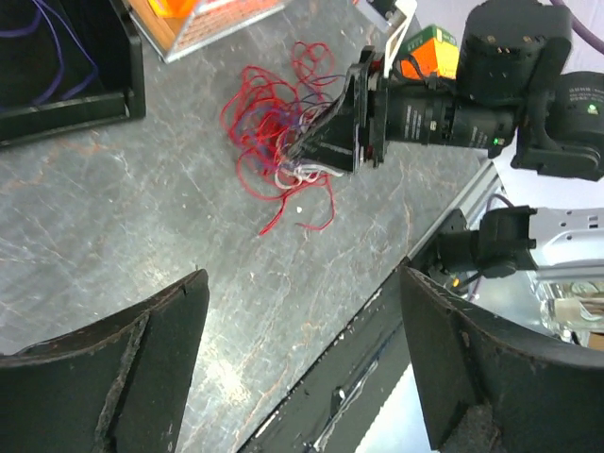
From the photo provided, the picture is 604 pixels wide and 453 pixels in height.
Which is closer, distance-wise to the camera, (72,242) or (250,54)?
(72,242)

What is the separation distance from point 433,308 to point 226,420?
0.303 meters

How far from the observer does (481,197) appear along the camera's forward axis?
2.389ft

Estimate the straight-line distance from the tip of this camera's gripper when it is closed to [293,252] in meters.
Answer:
0.270

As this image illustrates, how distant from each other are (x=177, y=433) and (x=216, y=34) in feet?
1.296

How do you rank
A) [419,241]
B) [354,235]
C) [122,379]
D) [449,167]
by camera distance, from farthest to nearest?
1. [449,167]
2. [419,241]
3. [354,235]
4. [122,379]

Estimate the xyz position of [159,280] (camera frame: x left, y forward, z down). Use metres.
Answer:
(0.130, 0.322, 0.047)

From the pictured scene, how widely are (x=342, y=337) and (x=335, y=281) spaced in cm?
6.6

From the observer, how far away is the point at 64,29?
30.1 centimetres

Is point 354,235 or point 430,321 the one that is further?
point 354,235

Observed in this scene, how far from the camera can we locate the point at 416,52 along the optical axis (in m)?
0.590

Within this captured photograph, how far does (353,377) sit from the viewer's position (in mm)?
443

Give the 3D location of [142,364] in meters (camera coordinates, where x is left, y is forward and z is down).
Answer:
(0.039, 0.087, 0.032)

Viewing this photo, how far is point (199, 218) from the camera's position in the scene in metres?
0.354

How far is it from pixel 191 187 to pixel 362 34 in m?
0.386

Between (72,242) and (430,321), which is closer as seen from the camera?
(430,321)

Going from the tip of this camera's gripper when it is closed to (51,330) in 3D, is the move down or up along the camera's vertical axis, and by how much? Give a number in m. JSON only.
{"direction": "down", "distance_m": 0.056}

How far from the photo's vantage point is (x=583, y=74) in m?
0.301

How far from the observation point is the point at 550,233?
44.7 cm

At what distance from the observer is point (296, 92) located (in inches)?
18.03

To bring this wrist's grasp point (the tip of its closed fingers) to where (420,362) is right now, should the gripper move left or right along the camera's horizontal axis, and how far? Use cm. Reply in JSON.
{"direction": "right", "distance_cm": 3.8}

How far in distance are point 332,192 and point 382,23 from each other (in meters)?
0.216

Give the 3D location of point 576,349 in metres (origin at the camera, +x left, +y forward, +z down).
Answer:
(-0.049, 0.067, 0.023)

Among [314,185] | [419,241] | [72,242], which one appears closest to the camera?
[72,242]

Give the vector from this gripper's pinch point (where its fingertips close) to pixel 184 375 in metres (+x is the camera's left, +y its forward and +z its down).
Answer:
(0.036, -0.034, 0.027)

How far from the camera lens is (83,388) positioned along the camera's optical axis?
0.064 meters
